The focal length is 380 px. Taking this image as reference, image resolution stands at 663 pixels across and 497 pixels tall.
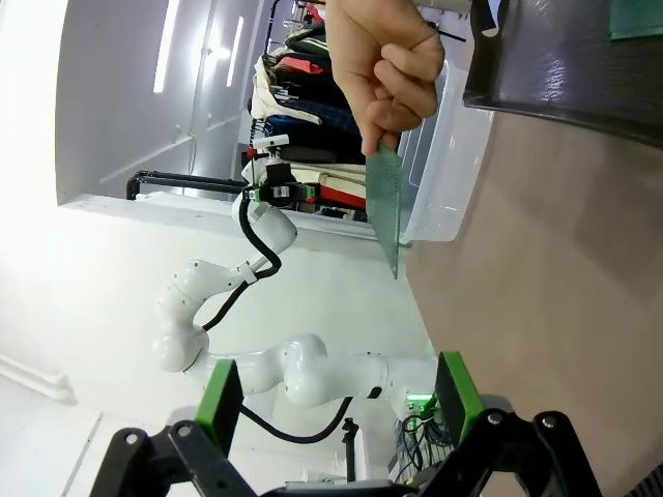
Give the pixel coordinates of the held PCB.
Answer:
(386,211)

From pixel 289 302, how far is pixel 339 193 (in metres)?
0.660

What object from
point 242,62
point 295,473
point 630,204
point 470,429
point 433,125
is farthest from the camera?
point 242,62

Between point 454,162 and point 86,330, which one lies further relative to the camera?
point 86,330

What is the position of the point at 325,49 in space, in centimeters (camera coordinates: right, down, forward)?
(-3.3, -94.0, 149.5)

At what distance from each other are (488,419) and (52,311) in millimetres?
2837

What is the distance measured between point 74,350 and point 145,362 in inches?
24.81

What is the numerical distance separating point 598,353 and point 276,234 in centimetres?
71.1

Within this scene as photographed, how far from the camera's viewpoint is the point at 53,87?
4.709 ft

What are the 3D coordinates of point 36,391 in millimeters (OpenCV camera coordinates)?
(-2612, 1176, 2387)

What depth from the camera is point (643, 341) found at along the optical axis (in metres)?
0.222

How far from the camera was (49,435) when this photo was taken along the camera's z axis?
83.21 inches

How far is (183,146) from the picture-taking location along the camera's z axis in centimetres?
369.9

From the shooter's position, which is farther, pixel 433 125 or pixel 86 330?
pixel 86 330

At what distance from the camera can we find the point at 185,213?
1983 millimetres

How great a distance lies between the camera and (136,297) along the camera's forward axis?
2026 mm

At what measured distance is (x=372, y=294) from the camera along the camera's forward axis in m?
2.005

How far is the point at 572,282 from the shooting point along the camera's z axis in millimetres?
334
